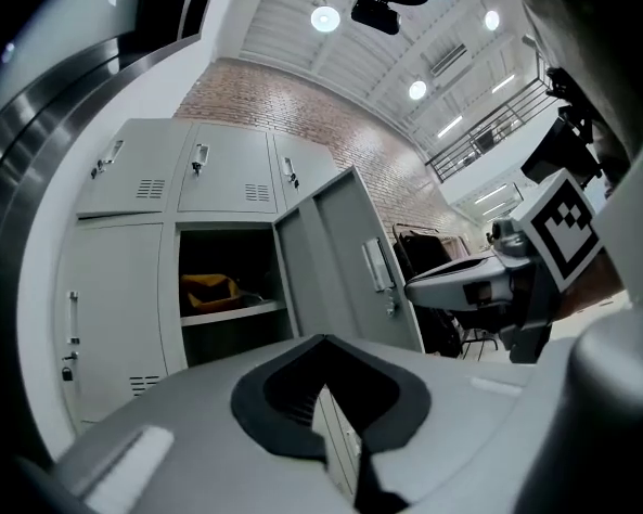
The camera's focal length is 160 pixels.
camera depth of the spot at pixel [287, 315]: 40.0 centimeters.
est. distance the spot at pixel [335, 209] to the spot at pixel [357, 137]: 240.2 centimeters.
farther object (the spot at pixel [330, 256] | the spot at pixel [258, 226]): The spot at pixel [258, 226].
